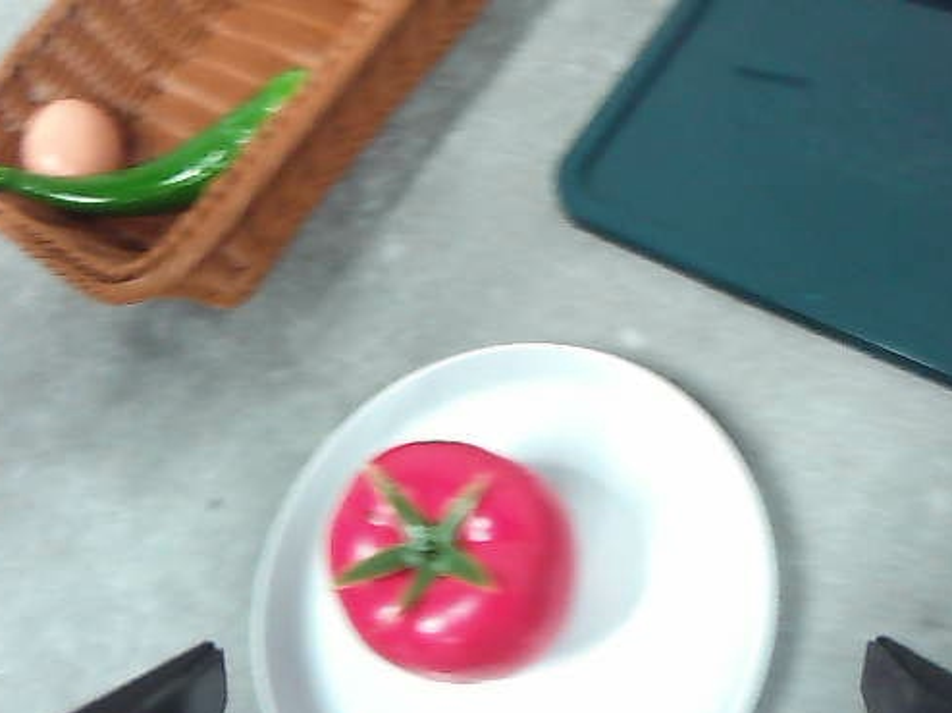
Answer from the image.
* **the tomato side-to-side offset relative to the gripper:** Left: 2.7 centimetres
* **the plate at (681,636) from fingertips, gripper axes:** Right: 4.5 centimetres, down: 8.7 centimetres, forward: 14.3 centimetres
